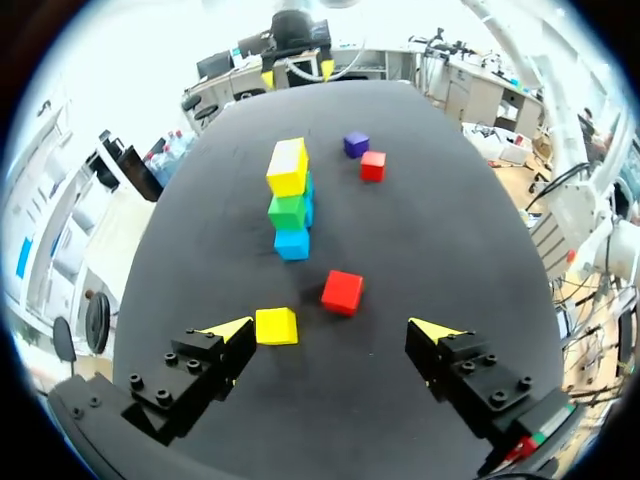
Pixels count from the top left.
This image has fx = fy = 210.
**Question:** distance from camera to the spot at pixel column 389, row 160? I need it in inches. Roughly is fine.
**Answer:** Somewhere near 12 inches.

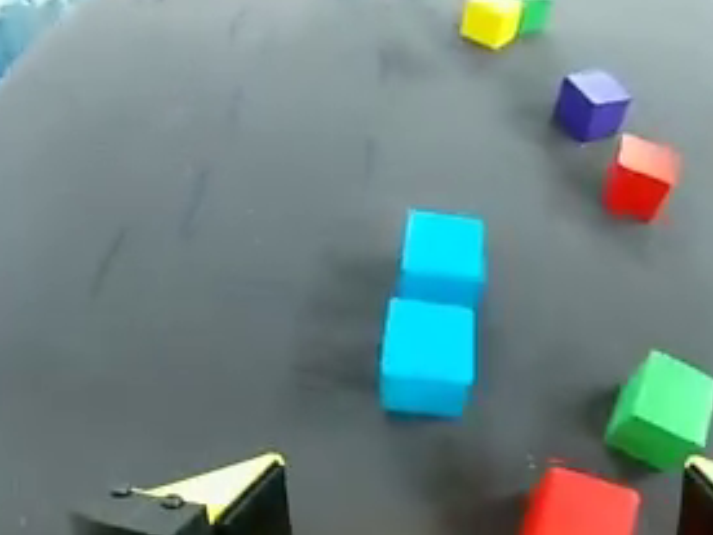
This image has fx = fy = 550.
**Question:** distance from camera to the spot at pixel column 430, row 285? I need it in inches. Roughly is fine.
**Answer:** Somewhere near 8 inches.

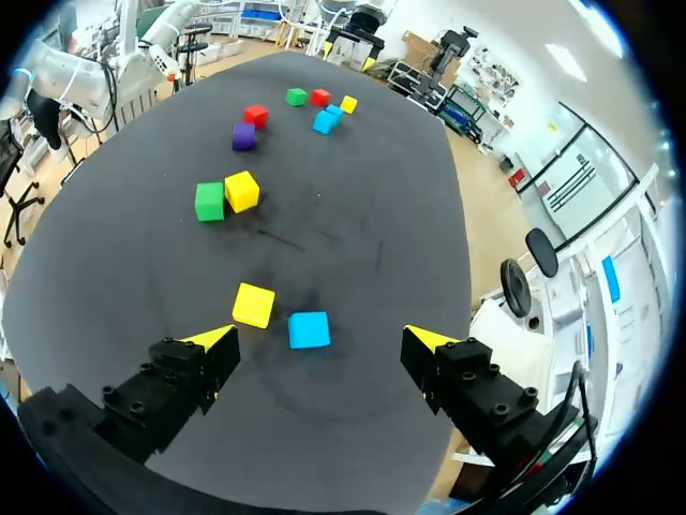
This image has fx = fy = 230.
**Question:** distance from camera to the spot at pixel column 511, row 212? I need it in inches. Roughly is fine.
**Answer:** Somewhere near 98 inches.

